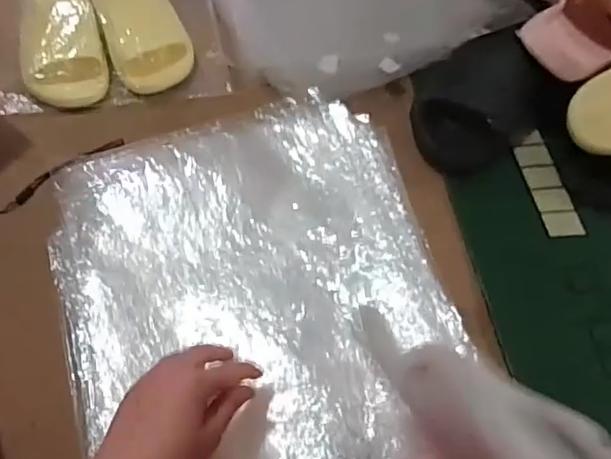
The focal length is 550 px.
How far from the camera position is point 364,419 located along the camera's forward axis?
0.45 meters

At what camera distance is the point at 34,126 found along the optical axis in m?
0.64

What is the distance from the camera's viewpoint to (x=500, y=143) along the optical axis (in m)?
0.67

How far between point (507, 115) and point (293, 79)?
0.863 ft

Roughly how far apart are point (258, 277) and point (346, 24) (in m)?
0.39

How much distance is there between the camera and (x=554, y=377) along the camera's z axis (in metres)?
0.53

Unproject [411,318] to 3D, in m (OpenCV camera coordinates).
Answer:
(0.089, 0.080, 0.492)

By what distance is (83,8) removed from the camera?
0.67 m

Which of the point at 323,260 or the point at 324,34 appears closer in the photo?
the point at 323,260

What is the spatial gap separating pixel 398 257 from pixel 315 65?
300 mm

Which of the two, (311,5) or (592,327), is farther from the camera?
(311,5)

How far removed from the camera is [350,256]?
530mm

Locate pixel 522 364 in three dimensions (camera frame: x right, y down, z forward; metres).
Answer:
(0.202, 0.132, 0.547)

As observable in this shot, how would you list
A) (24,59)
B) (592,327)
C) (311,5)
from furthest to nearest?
1. (311,5)
2. (24,59)
3. (592,327)

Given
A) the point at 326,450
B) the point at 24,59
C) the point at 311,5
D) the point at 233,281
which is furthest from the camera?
the point at 311,5

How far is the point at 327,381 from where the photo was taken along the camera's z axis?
468 mm

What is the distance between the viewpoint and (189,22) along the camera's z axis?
0.73 meters

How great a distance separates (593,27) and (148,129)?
2.019 feet

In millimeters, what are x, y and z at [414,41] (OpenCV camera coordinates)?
(129, -231, 745)

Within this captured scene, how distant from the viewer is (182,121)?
68.8 cm

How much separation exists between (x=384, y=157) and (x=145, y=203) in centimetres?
25.5

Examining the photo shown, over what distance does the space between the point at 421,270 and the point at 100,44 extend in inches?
18.64

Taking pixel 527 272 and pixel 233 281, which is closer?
pixel 233 281
